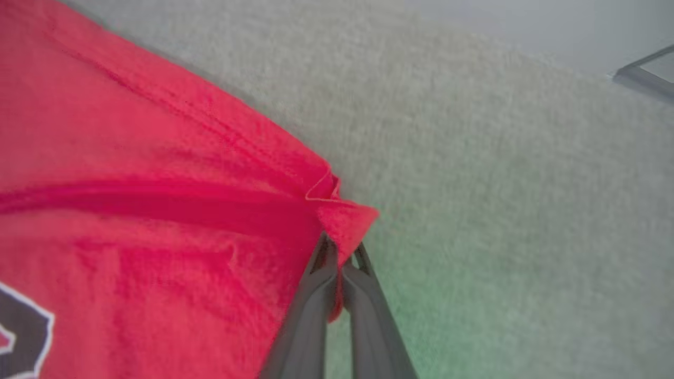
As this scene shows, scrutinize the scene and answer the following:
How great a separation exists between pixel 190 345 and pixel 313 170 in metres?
0.088

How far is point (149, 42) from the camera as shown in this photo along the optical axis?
0.121m

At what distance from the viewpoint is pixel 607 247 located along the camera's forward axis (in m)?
0.119

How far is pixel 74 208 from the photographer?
11.0 cm

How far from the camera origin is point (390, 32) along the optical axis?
126mm

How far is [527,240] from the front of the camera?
0.387 feet

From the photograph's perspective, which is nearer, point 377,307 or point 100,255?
point 377,307

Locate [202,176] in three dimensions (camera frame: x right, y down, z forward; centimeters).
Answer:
(-5.7, -0.6, 11.1)

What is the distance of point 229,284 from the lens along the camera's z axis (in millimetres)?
109

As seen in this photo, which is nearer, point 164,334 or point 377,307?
point 377,307

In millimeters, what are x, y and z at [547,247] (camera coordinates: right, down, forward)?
(97, 27, 118)

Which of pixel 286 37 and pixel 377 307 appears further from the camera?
pixel 286 37

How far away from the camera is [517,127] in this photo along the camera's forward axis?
0.401 ft

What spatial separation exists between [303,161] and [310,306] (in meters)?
0.061

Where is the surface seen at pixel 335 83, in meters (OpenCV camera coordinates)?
(0.000, -0.049, 0.121)

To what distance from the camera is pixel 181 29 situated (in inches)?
4.79

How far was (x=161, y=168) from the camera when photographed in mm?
111

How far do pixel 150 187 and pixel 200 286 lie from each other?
4.7 centimetres

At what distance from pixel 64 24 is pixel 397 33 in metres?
0.162

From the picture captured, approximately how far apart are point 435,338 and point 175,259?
11.8 cm

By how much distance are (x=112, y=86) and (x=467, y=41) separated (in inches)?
6.67
